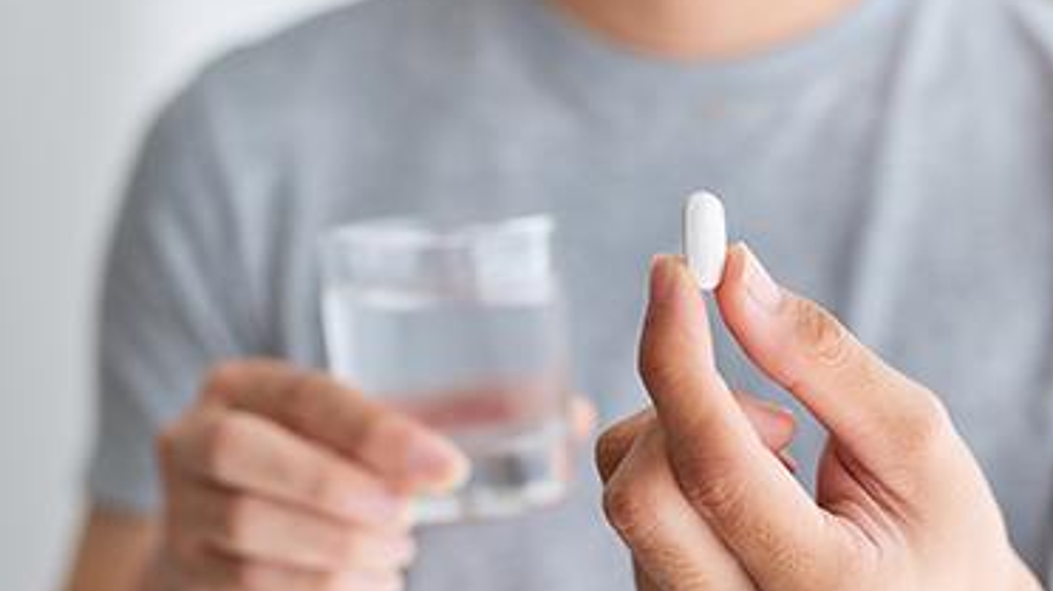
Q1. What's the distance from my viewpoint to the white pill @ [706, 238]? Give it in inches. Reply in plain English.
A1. It's 25.6 inches away.

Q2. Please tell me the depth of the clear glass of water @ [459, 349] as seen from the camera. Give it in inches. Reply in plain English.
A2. The depth is 35.4 inches.

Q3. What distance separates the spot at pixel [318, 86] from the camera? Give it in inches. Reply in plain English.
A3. Around 41.7 inches.

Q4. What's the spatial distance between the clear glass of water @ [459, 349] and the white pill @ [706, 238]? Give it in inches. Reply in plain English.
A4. It comes to 10.3 inches.

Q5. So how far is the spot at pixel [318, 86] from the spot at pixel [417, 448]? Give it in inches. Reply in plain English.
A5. Approximately 9.5 inches.

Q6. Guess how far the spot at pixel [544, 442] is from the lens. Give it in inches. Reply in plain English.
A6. Its depth is about 35.9 inches.

